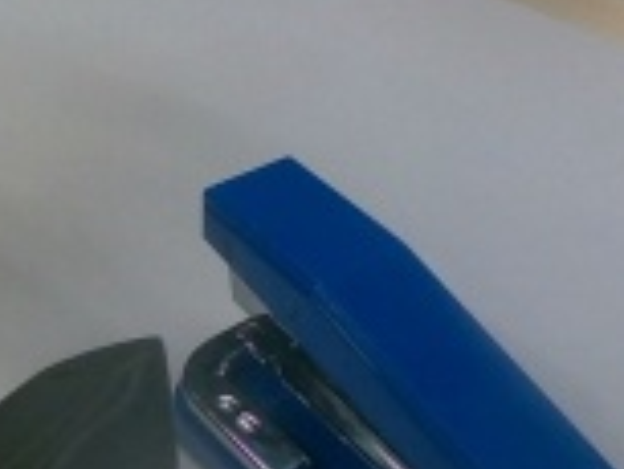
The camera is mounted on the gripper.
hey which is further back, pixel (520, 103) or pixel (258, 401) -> pixel (520, 103)
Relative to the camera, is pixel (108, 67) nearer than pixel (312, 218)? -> no
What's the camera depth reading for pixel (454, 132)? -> 325 mm
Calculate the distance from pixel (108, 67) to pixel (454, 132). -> 142 mm
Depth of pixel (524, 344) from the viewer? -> 231 mm
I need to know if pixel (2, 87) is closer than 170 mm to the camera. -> no
